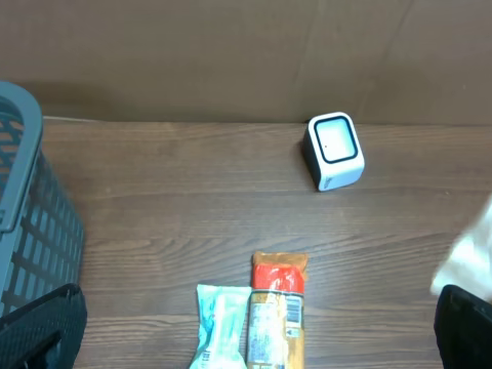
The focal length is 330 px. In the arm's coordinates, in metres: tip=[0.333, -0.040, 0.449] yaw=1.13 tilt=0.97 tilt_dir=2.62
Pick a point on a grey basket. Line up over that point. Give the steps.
Grey basket: pixel (5, 234)
Spot straight below the gripper: (220, 358)
Offset right in the image: about -0.206 m
Offset up in the image: about 0.089 m
Image right, in the arm's axes = (cos(yaw), sin(yaw)) = (cos(1.13), sin(1.13)) = (0.427, 0.904)
Image up, in the arm's axes = (-sin(yaw), cos(yaw)) = (-0.904, 0.427)
Move = offset right * image right + offset up * image up = -0.206 * (0.427, 0.904) + 0.089 * (-0.904, 0.427) = (-0.168, -0.148) m
Goal = tip + move = (0.333, -0.040) + (-0.168, -0.148) = (0.165, -0.188) m
Distance to move = sqrt((-0.168)^2 + (-0.148)^2) = 0.224 m
Lined up already (within 0.02 m)? 0.224 >= 0.02, so no
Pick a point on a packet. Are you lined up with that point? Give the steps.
Packet: pixel (277, 326)
Spot straight below the gripper: (220, 358)
Offset right in the image: about 0.081 m
Offset up in the image: about 0.043 m
Image right, in the arm's axes = (cos(yaw), sin(yaw)) = (cos(1.13), sin(1.13)) = (0.427, 0.904)
Image up, in the arm's axes = (-sin(yaw), cos(yaw)) = (-0.904, 0.427)
Move = offset right * image right + offset up * image up = 0.081 * (0.427, 0.904) + 0.043 * (-0.904, 0.427) = (-0.004, 0.092) m
Goal = tip + move = (0.333, -0.040) + (-0.004, 0.092) = (0.329, 0.052) m
Distance to move = sqrt((-0.004)^2 + 0.092^2) = 0.092 m
Lined up (within 0.02 m)? 0.092 >= 0.02, so no
